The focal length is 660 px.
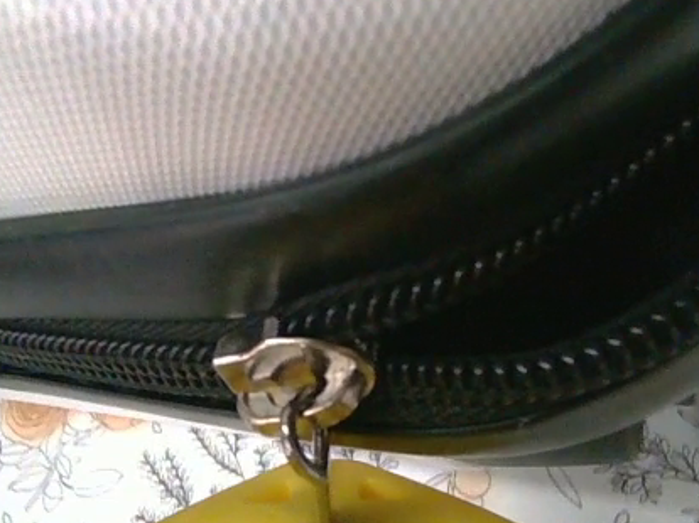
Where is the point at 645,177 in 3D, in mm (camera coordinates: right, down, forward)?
(31, -9, 69)

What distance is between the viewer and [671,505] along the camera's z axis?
15.1cm

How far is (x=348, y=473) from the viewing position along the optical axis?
0.086 m

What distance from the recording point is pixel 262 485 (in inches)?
3.26

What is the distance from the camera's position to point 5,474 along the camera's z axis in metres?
0.230

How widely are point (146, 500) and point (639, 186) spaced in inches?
7.21

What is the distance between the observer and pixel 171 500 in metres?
0.201

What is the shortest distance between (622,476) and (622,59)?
4.92 inches

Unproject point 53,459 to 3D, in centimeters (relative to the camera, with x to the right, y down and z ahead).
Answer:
(-10.3, 6.9, 22.4)

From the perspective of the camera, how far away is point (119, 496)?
0.682ft

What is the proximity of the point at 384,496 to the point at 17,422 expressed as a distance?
20.4 centimetres

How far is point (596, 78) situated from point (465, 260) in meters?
0.023

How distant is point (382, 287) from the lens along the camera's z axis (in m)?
0.073

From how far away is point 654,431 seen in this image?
0.520ft

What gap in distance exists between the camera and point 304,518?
7.4cm

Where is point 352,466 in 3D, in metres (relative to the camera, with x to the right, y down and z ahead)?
(0.000, 0.027, 0.088)

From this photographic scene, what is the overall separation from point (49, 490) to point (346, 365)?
7.48 inches
